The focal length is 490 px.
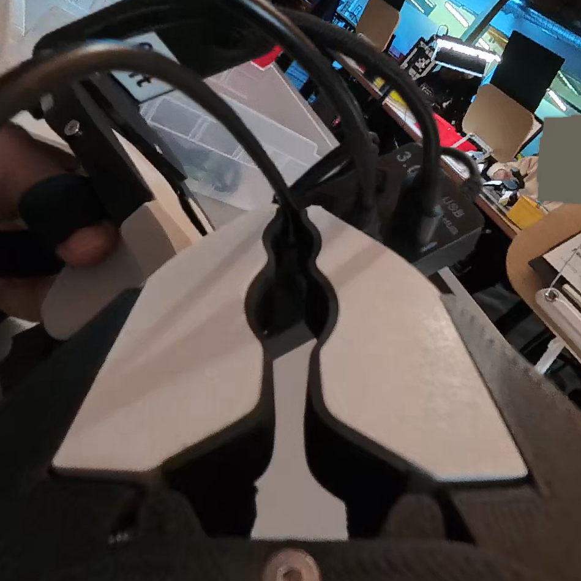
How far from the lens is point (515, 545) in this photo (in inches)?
2.39

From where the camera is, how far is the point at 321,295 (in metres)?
0.10

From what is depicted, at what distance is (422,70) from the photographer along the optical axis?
269.2cm

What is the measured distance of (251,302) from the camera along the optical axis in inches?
3.78

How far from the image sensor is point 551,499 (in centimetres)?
6.5

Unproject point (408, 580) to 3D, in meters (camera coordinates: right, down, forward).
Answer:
(0.012, 0.029, 0.054)

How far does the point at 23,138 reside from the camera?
18.4 cm

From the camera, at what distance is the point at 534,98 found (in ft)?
6.21

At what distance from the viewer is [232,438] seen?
0.236 ft

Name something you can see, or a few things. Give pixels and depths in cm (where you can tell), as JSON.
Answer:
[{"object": "clear plastic organiser", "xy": [212, 129]}, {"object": "hub", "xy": [438, 212], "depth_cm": 14.6}]

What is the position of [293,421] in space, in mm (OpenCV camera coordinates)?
(2, 83, 337)
